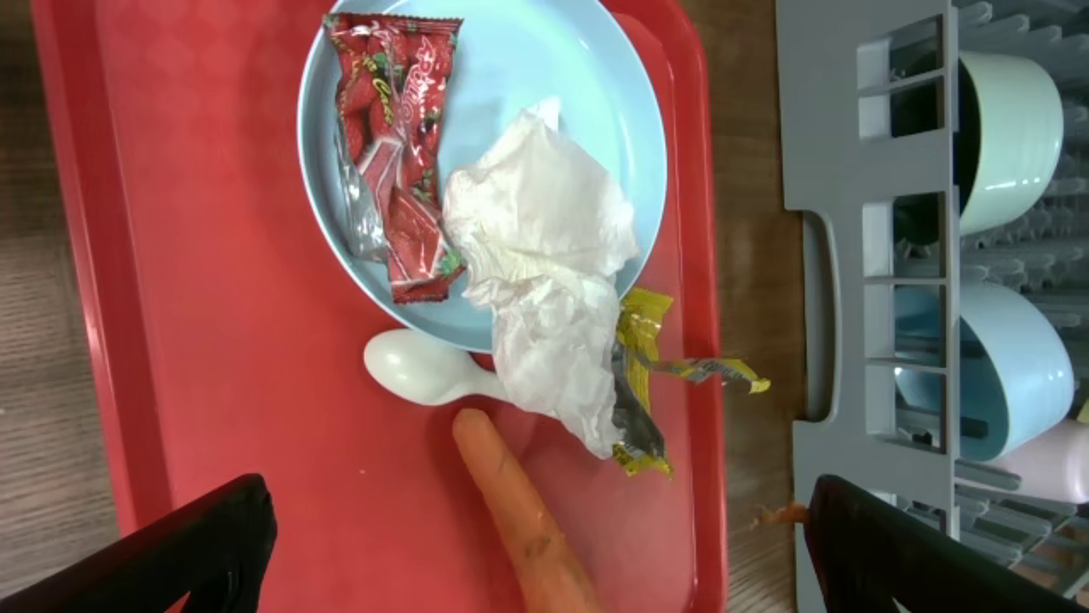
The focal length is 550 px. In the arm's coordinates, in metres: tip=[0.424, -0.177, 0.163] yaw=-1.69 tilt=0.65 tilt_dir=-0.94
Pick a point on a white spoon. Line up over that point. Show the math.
White spoon: pixel (417, 366)
Going straight down, the gripper lands at: (354, 373)
Error right in the picture ≈ 0.026 m
Error up in the picture ≈ 0.003 m
Picture right, in the arm's axes = (cos(yaw), sin(yaw)) = (cos(-1.69), sin(-1.69)) = (-0.119, -0.993)
Picture up, in the arm's axes = (-sin(yaw), cos(yaw)) = (0.993, -0.119)
Move = error right × picture right + error up × picture up = 0.026 × (-0.119, -0.993) + 0.003 × (0.993, -0.119) = (0.000, -0.026) m
Goal = tip + move = (0.424, -0.177) + (0.000, -0.026) = (0.424, -0.203) m
Distance to move = √(0.000² + (-0.026)²) = 0.026 m
Lined up before the move (within 0.02 m)? 0.026 ≥ 0.02, so no
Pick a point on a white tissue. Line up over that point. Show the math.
White tissue: pixel (538, 213)
Going straight down, the gripper lands at: (354, 373)
Error right in the picture ≈ 0.065 m
Error up in the picture ≈ 0.069 m
Picture right, in the arm's axes = (cos(yaw), sin(yaw)) = (cos(-1.69), sin(-1.69)) = (-0.119, -0.993)
Picture up, in the arm's axes = (-sin(yaw), cos(yaw)) = (0.993, -0.119)
Move = error right × picture right + error up × picture up = 0.065 × (-0.119, -0.993) + 0.069 × (0.993, -0.119) = (0.061, -0.073) m
Goal = tip + move = (0.424, -0.177) + (0.061, -0.073) = (0.485, -0.250) m
Distance to move = √(0.061² + (-0.073)²) = 0.095 m
Lined up before the move (within 0.02 m)? 0.095 ≥ 0.02, so no
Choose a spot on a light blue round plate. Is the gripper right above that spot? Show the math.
Light blue round plate: pixel (541, 50)
Going straight down, the gripper lands at: (354, 373)
Error right in the picture ≈ 0.090 m
Error up in the picture ≈ 0.159 m
Picture right, in the arm's axes = (cos(yaw), sin(yaw)) = (cos(-1.69), sin(-1.69)) = (-0.119, -0.993)
Picture up, in the arm's axes = (-sin(yaw), cos(yaw)) = (0.993, -0.119)
Move = error right × picture right + error up × picture up = 0.090 × (-0.119, -0.993) + 0.159 × (0.993, -0.119) = (0.147, -0.108) m
Goal = tip + move = (0.424, -0.177) + (0.147, -0.108) = (0.571, -0.285) m
Distance to move = √(0.147² + (-0.108)²) = 0.182 m
Lined up (within 0.02 m)? 0.182 ≥ 0.02, so no
